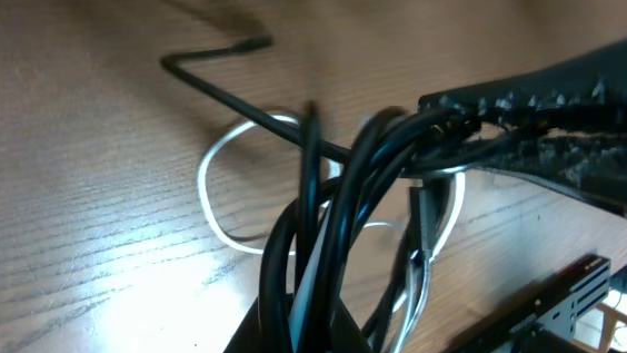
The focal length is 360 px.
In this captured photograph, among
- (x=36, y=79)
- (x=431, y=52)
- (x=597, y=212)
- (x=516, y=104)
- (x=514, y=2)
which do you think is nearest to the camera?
(x=516, y=104)

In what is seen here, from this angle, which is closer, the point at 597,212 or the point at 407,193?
the point at 407,193

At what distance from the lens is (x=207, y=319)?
24.8cm

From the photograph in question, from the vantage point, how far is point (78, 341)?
20.9 centimetres

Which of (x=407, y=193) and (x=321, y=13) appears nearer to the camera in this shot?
(x=321, y=13)

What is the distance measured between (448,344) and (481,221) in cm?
13.8

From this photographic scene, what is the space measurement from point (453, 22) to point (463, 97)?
25.4 centimetres

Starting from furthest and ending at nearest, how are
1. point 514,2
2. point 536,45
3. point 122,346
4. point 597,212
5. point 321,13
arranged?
point 597,212 → point 536,45 → point 514,2 → point 321,13 → point 122,346

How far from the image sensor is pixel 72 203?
197mm

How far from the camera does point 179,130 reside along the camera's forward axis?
219mm

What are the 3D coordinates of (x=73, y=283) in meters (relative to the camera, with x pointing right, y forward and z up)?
(-0.140, 0.203, -0.062)

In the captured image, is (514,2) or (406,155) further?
(514,2)

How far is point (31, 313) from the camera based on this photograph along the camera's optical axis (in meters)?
0.195

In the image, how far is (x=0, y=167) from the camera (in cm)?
17.8

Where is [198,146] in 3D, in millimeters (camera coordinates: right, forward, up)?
(-73, 226, 19)

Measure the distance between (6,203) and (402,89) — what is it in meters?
0.276

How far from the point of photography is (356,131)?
0.934ft

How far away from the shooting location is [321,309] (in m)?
0.074

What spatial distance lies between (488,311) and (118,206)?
0.403m

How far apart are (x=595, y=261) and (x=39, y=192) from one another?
0.638m

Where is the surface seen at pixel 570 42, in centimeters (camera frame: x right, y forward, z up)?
(28.4, 40.8, 14.7)

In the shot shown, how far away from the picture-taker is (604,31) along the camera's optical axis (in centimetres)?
43.7

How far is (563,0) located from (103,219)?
1.553 feet
